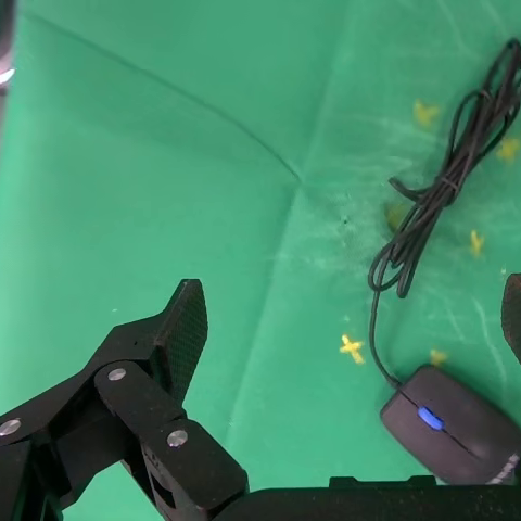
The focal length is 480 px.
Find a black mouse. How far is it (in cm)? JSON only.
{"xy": [452, 427], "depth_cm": 30.7}
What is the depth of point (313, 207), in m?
0.277
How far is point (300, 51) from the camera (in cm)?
25.5
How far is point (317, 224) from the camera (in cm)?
28.0
